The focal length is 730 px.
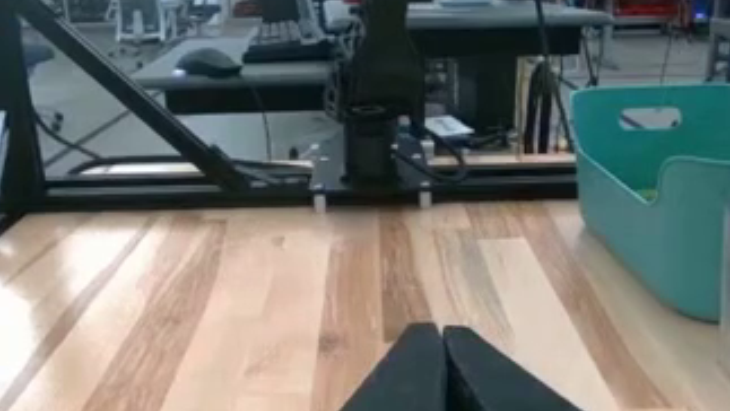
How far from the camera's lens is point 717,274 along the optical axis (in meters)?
0.475

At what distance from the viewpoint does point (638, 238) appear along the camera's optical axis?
54.2 cm

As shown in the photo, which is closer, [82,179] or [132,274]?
[132,274]

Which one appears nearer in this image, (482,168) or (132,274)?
(132,274)

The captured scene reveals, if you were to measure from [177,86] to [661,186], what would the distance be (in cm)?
85.5

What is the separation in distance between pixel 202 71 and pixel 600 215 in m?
0.751

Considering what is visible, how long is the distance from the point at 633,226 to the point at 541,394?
0.501 m

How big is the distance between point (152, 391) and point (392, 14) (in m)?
0.401

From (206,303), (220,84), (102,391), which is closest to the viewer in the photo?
(102,391)

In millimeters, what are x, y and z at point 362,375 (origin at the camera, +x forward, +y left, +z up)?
(450, 1, -104)

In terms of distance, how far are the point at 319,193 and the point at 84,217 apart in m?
0.242

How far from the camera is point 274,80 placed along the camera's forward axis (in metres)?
1.171

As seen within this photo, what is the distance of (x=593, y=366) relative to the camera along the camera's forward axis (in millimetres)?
450

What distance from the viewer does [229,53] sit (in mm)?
1233

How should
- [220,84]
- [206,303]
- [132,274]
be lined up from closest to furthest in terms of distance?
[206,303] < [132,274] < [220,84]

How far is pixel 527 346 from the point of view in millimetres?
476

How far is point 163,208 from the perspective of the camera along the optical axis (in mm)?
774

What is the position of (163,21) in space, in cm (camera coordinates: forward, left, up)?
(422.3, 114.0, 104.1)

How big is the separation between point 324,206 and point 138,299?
0.241 m

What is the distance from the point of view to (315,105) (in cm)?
118.8

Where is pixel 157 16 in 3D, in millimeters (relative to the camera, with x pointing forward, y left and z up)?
(4230, 1180, 1068)

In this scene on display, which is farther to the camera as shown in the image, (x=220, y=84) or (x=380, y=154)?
(x=220, y=84)

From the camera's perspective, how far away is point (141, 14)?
13.761 feet
